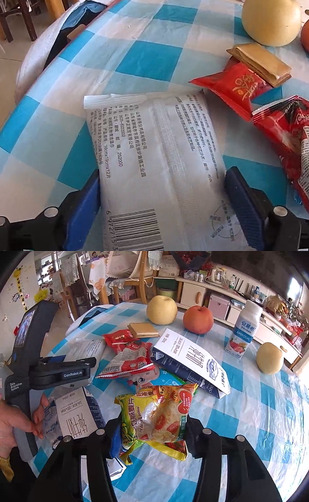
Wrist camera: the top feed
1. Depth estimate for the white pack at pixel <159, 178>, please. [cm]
roughly 10.5 cm
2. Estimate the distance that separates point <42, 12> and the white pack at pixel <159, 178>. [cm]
roughly 181.5 cm
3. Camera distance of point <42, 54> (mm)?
roughly 211 mm
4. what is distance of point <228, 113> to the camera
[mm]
roughly 158 mm
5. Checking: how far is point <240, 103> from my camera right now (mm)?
roughly 133 mm
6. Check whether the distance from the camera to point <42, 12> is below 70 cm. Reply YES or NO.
NO
